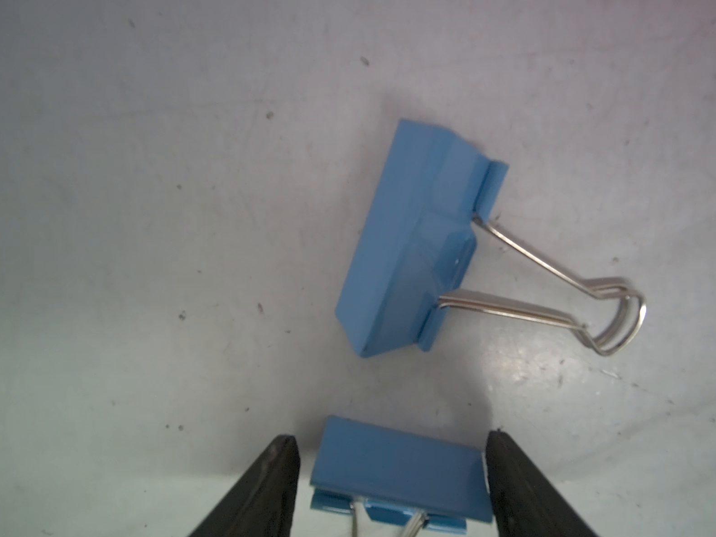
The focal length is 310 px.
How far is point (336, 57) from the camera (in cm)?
7.3
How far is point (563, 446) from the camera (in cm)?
9.5
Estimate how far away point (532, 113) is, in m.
0.074
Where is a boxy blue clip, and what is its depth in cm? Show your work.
Location: (398, 465)
Opposite edges: (313, 467), (491, 507)
Size in pixels = √((491 - 313)² + (507 - 467)²) = 182 px
Physical size ≈ 5.2 cm
Depth = focal length × physical size / size in pixels = 310 × 5.2 / 182 = 8.9 cm
